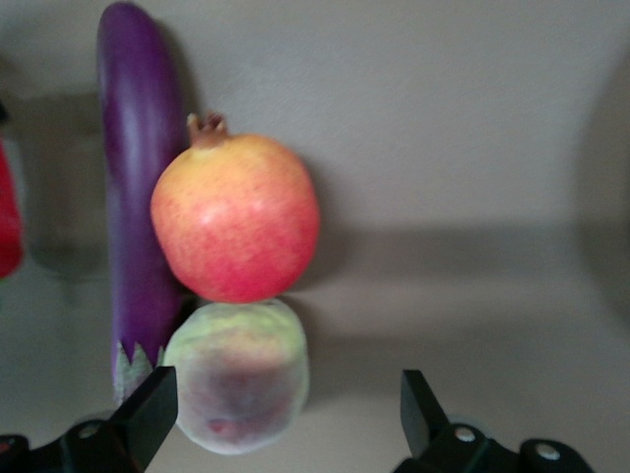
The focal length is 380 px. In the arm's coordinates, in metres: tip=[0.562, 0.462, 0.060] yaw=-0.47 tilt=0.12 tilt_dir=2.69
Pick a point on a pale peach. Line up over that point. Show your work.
Pale peach: at (237, 388)
Spot straight below the gripper: (302, 350)
Error right in the image ~ -0.025 m
Error up in the image ~ -0.007 m
Image right, in the arm's axes = (cos(yaw), sin(yaw)) = (cos(-0.47), sin(-0.47)) = (0.892, -0.453)
Image up, in the arm's axes = (-sin(yaw), cos(yaw)) = (0.453, 0.892)
Move = error right * image right + error up * image up = -0.025 * (0.892, -0.453) + (-0.007) * (0.453, 0.892) = (-0.025, 0.005) m
Goal = tip + move = (0.562, 0.462) + (-0.025, 0.005) = (0.537, 0.467) m
Distance to move = sqrt((-0.025)**2 + 0.005**2) = 0.025 m
Lined up to begin with (within 0.02 m)? 0.025 >= 0.02, so no
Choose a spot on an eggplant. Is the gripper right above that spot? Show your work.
Eggplant: at (138, 198)
Spot straight below the gripper: (302, 350)
Error right in the image ~ -0.083 m
Error up in the image ~ 0.077 m
Image right, in the arm's axes = (cos(yaw), sin(yaw)) = (cos(-0.47), sin(-0.47)) = (0.892, -0.453)
Image up, in the arm's axes = (-sin(yaw), cos(yaw)) = (0.453, 0.892)
Move = error right * image right + error up * image up = -0.083 * (0.892, -0.453) + 0.077 * (0.453, 0.892) = (-0.039, 0.106) m
Goal = tip + move = (0.562, 0.462) + (-0.039, 0.106) = (0.523, 0.568) m
Distance to move = sqrt((-0.039)**2 + 0.106**2) = 0.113 m
Lined up (within 0.02 m)? 0.113 >= 0.02, so no
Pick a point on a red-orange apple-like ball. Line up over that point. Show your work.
Red-orange apple-like ball: at (237, 217)
Spot straight below the gripper: (302, 350)
Error right in the image ~ -0.020 m
Error up in the image ~ 0.070 m
Image right, in the arm's axes = (cos(yaw), sin(yaw)) = (cos(-0.47), sin(-0.47)) = (0.892, -0.453)
Image up, in the arm's axes = (-sin(yaw), cos(yaw)) = (0.453, 0.892)
Move = error right * image right + error up * image up = -0.020 * (0.892, -0.453) + 0.070 * (0.453, 0.892) = (0.014, 0.072) m
Goal = tip + move = (0.562, 0.462) + (0.014, 0.072) = (0.576, 0.534) m
Distance to move = sqrt(0.014**2 + 0.072**2) = 0.073 m
Lined up to begin with (within 0.02 m)? 0.073 >= 0.02, so no
